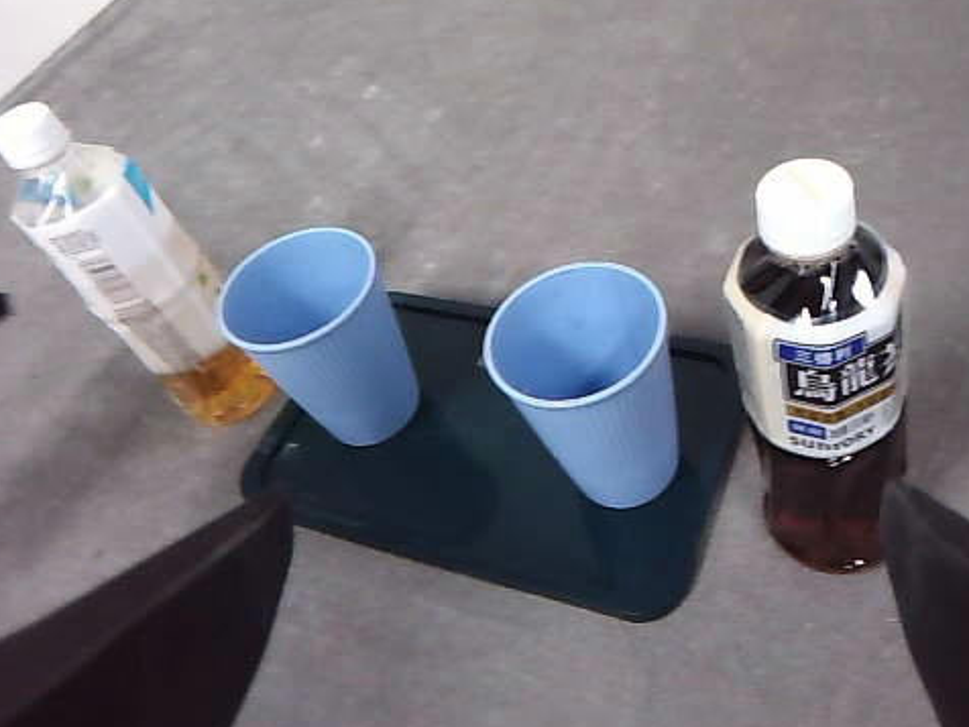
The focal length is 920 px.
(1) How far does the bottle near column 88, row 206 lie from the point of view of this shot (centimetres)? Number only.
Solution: 44.4
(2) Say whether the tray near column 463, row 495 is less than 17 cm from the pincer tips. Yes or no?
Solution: No.
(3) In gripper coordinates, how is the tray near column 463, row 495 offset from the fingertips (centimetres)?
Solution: left: 6.5, down: 20.2 and forward: 30.9
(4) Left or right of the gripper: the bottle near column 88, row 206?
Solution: left
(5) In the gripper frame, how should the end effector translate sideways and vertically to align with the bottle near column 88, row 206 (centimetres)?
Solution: left: 24.0 and down: 4.9
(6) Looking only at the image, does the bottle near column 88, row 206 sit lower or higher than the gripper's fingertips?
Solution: Higher.
